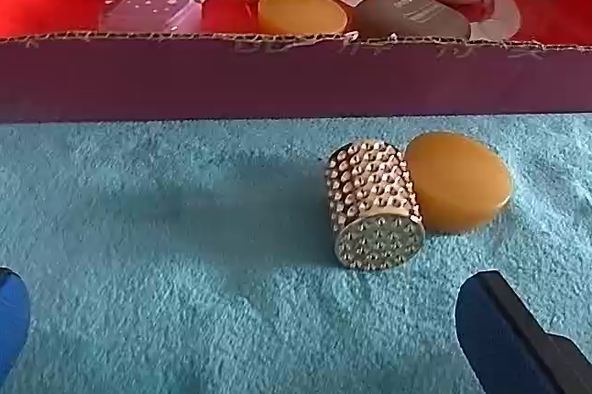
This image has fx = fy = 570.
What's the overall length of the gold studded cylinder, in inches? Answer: 1.5
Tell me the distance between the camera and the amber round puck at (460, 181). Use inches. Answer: 6.4
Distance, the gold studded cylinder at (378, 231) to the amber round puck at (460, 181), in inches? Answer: 1.5
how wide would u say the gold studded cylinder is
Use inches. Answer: 0.9
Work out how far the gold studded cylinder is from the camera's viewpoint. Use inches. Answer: 5.7
